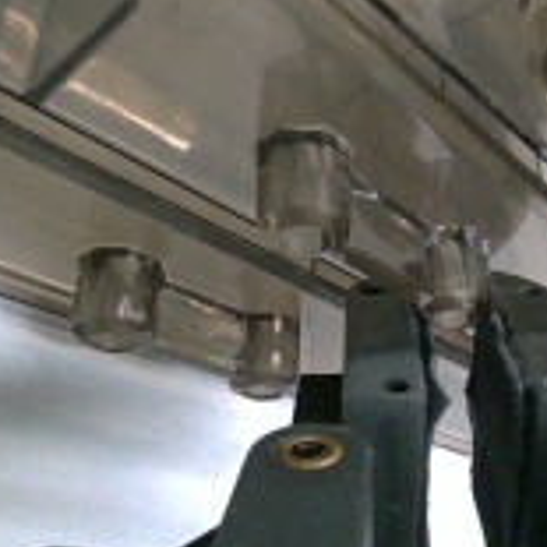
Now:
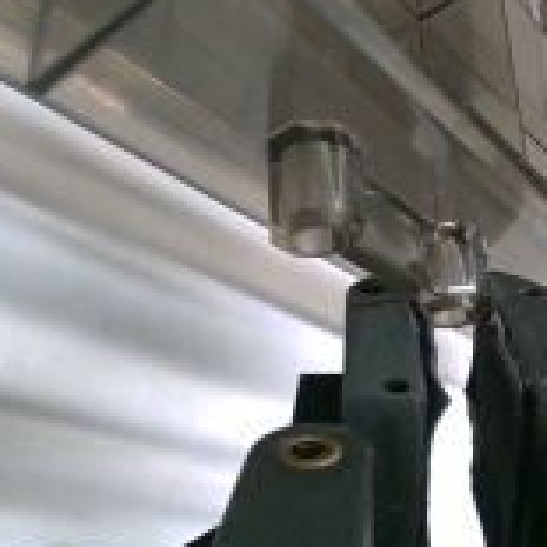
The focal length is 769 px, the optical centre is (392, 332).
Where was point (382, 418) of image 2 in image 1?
on the gripper
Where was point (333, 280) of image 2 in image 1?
hidden
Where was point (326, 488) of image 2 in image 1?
on the gripper
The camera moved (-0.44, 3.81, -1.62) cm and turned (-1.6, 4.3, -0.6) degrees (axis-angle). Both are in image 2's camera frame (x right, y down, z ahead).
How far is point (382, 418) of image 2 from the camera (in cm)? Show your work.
Match in image 1: it moves with the camera, so can't triangulate
Depth by eye ≈ 7.6 cm
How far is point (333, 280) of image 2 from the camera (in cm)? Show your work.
Match in image 1: hidden, so can't triangulate
Depth by eye ≈ 16.8 cm
